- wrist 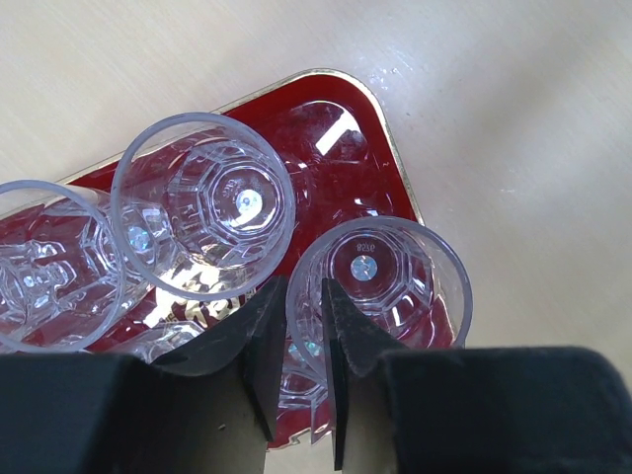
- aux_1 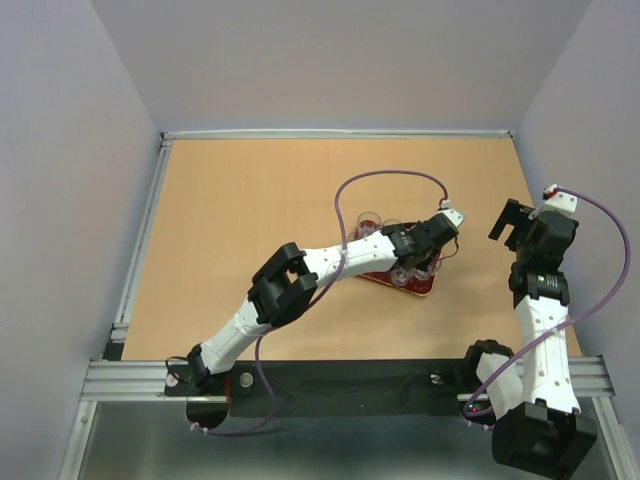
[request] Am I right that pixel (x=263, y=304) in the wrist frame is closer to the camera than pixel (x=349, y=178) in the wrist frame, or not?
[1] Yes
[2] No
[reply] [1]
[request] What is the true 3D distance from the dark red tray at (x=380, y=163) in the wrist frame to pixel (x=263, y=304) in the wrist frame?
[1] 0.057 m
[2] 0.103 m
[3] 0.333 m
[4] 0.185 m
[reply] [2]
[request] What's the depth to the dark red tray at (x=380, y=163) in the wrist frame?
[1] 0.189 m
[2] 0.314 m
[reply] [1]
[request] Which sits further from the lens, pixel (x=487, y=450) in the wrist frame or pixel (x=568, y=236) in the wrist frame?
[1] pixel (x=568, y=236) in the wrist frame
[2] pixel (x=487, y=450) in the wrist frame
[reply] [1]
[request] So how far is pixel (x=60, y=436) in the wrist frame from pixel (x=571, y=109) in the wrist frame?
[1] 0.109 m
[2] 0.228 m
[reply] [2]
